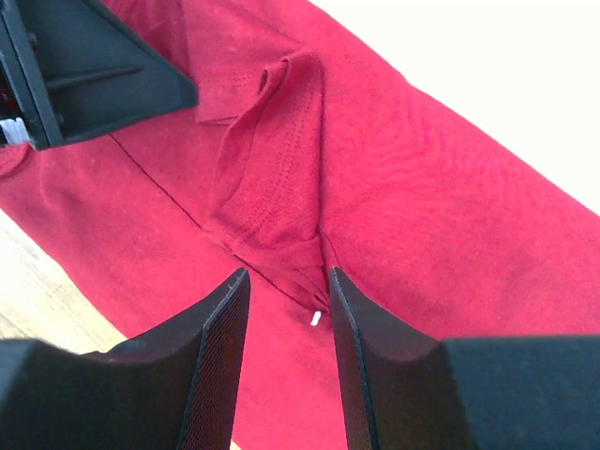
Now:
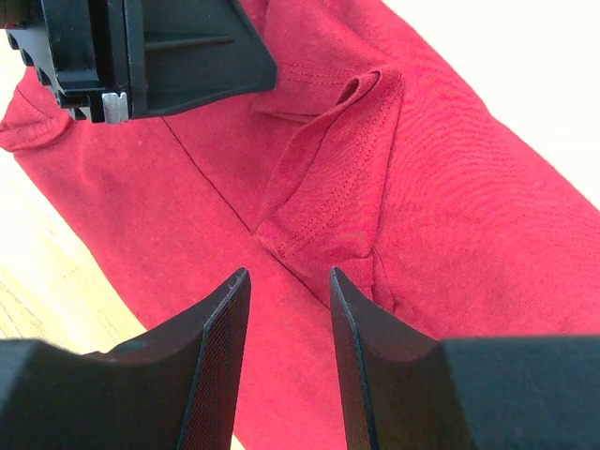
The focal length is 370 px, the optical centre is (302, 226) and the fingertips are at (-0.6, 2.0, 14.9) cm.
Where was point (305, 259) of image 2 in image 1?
[252, 249]
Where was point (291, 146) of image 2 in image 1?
[225, 144]
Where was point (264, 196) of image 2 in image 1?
[210, 195]
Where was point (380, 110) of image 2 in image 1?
[303, 96]
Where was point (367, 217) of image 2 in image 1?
[305, 200]
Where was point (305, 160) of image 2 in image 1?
[241, 156]
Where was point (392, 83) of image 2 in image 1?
[307, 69]
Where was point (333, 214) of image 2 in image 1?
[274, 202]
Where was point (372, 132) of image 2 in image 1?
[299, 119]
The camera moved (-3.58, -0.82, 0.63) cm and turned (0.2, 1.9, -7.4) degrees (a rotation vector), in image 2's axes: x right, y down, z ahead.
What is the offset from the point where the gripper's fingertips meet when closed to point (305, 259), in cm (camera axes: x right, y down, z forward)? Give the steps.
Match in image 1: (252, 249)
Lens distortion: small
With the camera's turn undone = (252, 249) rotated by (-0.2, -1.9, 7.4) degrees = (237, 243)
Shift in x = 237 - 305 = -68 px
Pixels from centre = 237 - 302 = -65 px
Depth = (focal length × move right - pixels from centre × move ahead) / shift = (370 × (-3.58) - (-65) × 0.63) / (-68) = (-1324.6 - (-40.95)) / (-68) = -1283.65 / (-68) = 18.9 cm
Right of the camera = (x - centre x) × depth / focal length = (305 - 302) × 18.9 / 370 = 0.2 cm
Down from the camera = (y - centre y) × depth / focal length = (259 - 226) × 18.9 / 370 = 1.7 cm
From the fingertips = (right, down, depth) - fingertips = (0.2, 1.7, 18.9) - (-0.6, 2.0, 14.9) = (0.8, -0.3, 4.0) cm
Between the fingers? no
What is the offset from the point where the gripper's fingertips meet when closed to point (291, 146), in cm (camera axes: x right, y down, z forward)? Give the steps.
Match in image 1: (225, 144)
Lens distortion: small
With the camera's turn undone = (225, 144) rotated by (-0.2, -1.9, 7.4) degrees = (223, 135)
Shift in x = 223 - 291 = -68 px
Pixels from centre = 223 - 302 = -79 px
Depth = (focal length × move right - pixels from centre × move ahead) / shift = (370 × (-3.58) - (-79) × 0.63) / (-68) = (-1324.6 - (-49.77)) / (-68) = -1274.83 / (-68) = 18.7 cm
Right of the camera = (x - centre x) × depth / focal length = (291 - 302) × 18.7 / 370 = -0.6 cm
Down from the camera = (y - centre y) × depth / focal length = (146 - 226) × 18.7 / 370 = -4.0 cm
From the fingertips = (right, down, depth) - fingertips = (-0.6, -4.0, 18.7) - (-0.6, 2.0, 14.9) = (0.0, -6.0, 3.8) cm
Between the fingers? no
